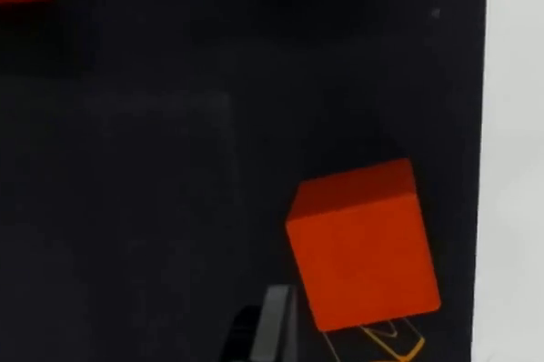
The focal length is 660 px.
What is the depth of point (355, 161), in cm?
29.0
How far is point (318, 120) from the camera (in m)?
0.283
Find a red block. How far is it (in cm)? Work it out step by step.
Position in the image: (356, 231)
Opposite edges: (296, 260), (425, 233)
Apparent size = √((425 − 296)² + (260 − 233)²) = 132 px
Real size ≈ 4.8 cm
Depth = focal length × real size ÷ apparent size = 660 × 4.8 ÷ 132 = 24.0 cm
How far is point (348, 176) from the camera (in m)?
0.281
